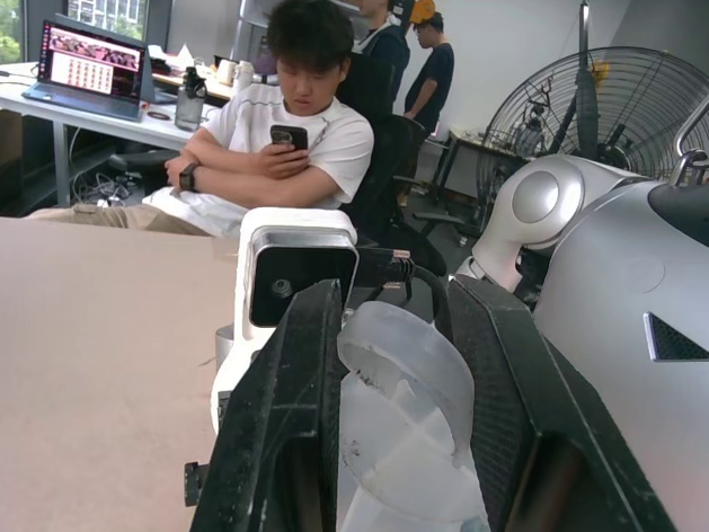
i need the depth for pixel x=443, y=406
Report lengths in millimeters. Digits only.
83
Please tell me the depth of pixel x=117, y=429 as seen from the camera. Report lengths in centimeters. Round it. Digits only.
30
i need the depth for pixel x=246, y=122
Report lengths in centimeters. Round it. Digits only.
119
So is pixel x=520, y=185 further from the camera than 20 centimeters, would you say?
Yes
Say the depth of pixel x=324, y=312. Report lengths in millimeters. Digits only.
81
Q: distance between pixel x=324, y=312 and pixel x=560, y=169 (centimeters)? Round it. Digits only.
28
